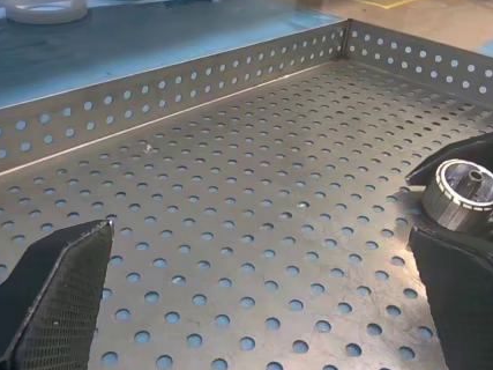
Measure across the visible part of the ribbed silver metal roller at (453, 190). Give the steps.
True span ≈ 3.3 cm
Edge pixels: (433, 179), (491, 213)
Apparent span = √((491 − 433)² + (213 − 179)²) = 67 px
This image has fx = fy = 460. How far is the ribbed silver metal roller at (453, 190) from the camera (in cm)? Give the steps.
Depth = focal length × true span / apparent span = 460 × 3.3 / 67 = 22.7 cm
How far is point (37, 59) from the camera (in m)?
0.438
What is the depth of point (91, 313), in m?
0.091
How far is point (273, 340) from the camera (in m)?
0.186
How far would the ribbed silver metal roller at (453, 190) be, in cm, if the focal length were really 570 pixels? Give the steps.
Depth = focal length × true span / apparent span = 570 × 3.3 / 67 = 28.1 cm
